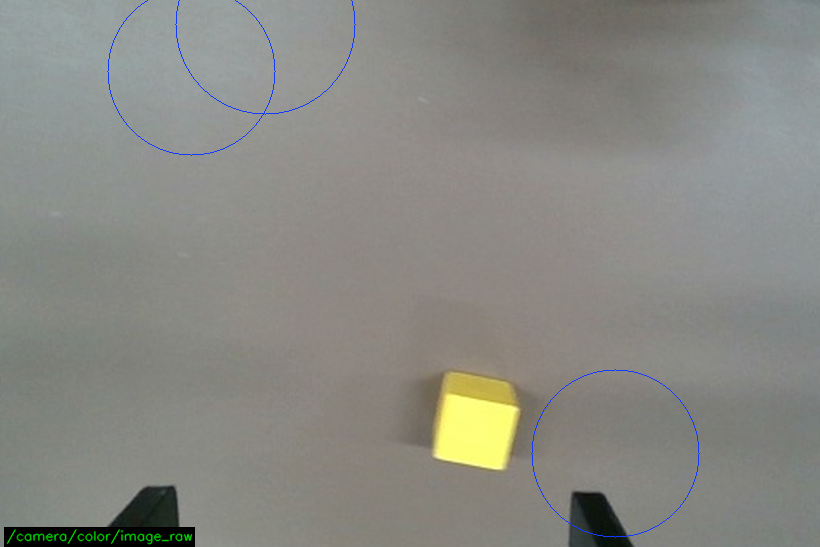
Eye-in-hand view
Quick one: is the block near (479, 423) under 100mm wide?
yes
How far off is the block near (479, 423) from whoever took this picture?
465mm
